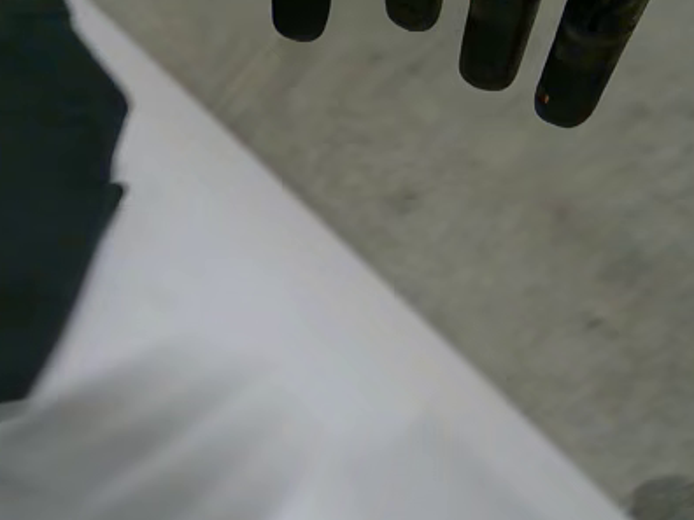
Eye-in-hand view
distance to the point at (363, 212) minus distance to the point at (148, 484)	43.4cm.
depth to the point at (127, 396)	28.0cm.
3D dist the point at (148, 484) to the point at (363, 212)	46.2cm.
measured depth of the point at (254, 114)	70.5cm.
less depth (the point at (60, 519) vs the point at (514, 137))	The point at (60, 519).
camera depth of the point at (577, 387)	64.9cm.
the point at (577, 387) ↔ the point at (514, 137) distance	23.4cm.
